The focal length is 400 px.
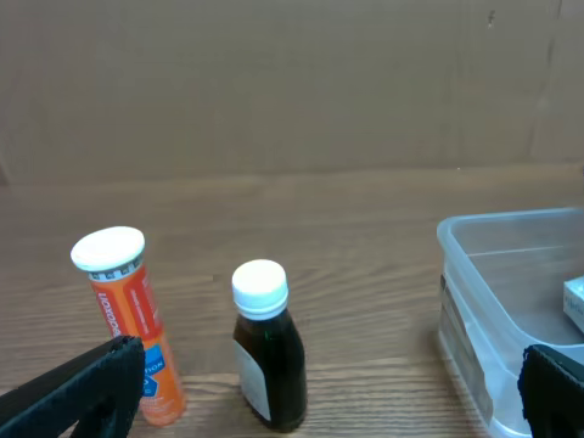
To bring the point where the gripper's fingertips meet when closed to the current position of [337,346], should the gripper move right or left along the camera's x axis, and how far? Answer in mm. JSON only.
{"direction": "right", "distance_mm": 28}

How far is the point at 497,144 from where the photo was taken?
1.954ft

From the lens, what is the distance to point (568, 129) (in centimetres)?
58.4

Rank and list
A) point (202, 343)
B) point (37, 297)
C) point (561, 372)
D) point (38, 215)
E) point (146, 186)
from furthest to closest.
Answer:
point (146, 186), point (38, 215), point (37, 297), point (202, 343), point (561, 372)

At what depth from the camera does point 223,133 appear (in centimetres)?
59.1

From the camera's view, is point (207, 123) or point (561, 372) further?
point (207, 123)

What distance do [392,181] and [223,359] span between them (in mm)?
366

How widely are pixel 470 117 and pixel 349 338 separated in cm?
42.4

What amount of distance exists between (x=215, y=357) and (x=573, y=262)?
30.3cm

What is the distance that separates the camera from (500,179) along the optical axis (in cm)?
55.8

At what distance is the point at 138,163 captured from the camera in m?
0.61

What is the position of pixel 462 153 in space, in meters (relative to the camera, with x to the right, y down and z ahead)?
(0.272, -0.104, 0.603)

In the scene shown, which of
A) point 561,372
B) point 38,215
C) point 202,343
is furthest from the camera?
point 38,215

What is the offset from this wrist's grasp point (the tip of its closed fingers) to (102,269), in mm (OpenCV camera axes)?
(-99, -10, 105)

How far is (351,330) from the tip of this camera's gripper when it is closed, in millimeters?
243

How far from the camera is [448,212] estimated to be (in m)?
0.48

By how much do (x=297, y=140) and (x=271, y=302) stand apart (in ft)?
1.37

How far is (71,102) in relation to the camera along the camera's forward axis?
57.1 centimetres

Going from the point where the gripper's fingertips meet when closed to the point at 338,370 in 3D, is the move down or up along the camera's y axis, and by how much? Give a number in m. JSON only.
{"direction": "down", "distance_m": 0.079}

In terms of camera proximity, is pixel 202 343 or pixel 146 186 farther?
pixel 146 186

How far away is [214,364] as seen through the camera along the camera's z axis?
30.8cm

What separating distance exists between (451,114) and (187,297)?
45.4 cm

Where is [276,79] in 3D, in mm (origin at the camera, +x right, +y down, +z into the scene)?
(-20, -194, 555)

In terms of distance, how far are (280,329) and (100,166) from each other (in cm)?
50.0

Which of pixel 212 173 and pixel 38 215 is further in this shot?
pixel 212 173

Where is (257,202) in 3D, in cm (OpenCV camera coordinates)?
(-4.5, -2.2, 53.7)

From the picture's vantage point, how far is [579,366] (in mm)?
73
